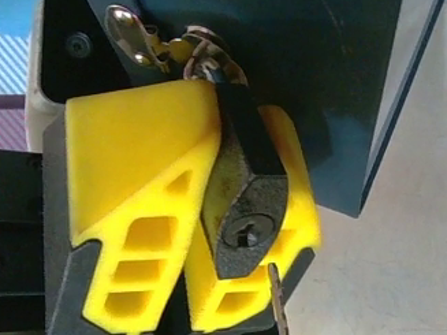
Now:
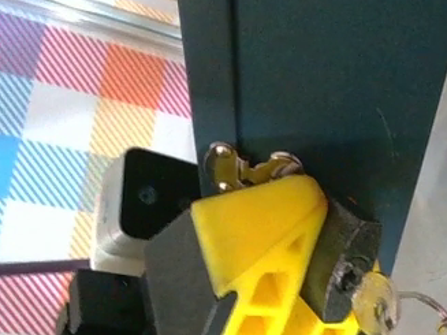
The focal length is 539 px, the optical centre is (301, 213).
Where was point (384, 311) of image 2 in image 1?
moved
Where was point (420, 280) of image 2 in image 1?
out of view
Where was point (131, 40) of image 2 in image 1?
out of view
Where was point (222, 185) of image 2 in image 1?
moved
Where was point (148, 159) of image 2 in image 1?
moved
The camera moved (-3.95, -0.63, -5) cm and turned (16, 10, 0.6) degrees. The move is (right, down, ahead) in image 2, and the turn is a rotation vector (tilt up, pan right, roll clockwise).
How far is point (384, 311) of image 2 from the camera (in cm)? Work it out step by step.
Same point in image 1: it moved, so can't triangulate
Depth by eye ≈ 14.2 cm
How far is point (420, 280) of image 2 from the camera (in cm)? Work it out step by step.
Same point in image 1: out of view, so can't triangulate
Depth by eye ≈ 28.3 cm
